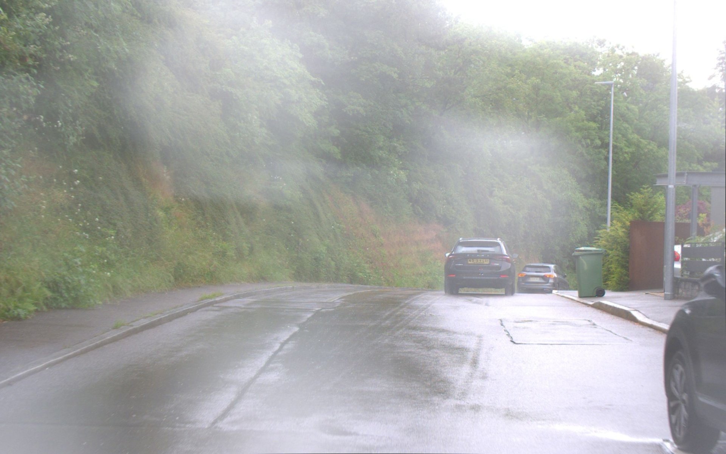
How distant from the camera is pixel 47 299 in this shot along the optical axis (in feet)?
58.2

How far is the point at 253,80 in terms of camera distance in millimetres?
41040

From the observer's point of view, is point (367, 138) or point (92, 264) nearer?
point (92, 264)

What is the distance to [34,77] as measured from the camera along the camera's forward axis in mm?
17807

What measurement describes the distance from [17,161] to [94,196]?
6.22m

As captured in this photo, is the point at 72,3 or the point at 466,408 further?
the point at 72,3

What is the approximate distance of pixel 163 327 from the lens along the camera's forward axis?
17652 mm

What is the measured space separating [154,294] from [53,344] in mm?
10083

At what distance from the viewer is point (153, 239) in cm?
2596

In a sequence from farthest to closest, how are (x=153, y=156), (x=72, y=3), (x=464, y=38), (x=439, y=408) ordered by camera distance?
(x=464, y=38) > (x=153, y=156) > (x=72, y=3) > (x=439, y=408)

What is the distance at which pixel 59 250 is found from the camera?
65.5ft

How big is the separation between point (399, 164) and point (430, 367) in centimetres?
5013

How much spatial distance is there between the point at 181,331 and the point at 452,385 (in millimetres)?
6296

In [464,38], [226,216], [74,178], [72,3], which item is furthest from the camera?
[464,38]

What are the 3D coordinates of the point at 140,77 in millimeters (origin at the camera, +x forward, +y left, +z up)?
(25479, 4321, 2824)

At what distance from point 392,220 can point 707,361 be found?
55007mm

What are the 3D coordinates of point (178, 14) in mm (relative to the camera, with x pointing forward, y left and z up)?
(35101, 4933, 5587)

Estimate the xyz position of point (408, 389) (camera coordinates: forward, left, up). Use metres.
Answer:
(11.46, -0.43, -1.47)

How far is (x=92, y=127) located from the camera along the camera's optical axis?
25.1 m

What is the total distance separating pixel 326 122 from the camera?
1904 inches

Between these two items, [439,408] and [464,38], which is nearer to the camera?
[439,408]

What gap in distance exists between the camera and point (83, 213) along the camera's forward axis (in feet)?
76.0

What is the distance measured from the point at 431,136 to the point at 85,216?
48306 millimetres
